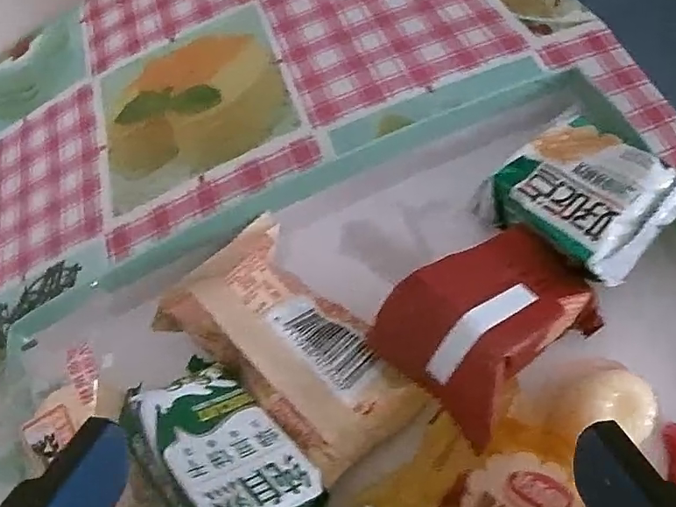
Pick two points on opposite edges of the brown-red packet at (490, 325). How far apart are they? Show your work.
True size ≈ 4.2 cm
Edges: (427, 265), (529, 362)
Size in pixels = √((529 - 427)² + (362 - 265)²) = 141 px
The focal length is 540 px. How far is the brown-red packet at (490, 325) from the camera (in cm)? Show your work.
Distance = focal length · true size / size in pixels = 540 · 4.2 / 141 = 16.1 cm
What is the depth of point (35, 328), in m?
0.21
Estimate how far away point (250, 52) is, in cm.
29.2
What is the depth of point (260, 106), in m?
0.27
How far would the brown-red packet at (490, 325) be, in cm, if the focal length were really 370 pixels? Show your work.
Distance = focal length · true size / size in pixels = 370 · 4.2 / 141 = 11.0 cm
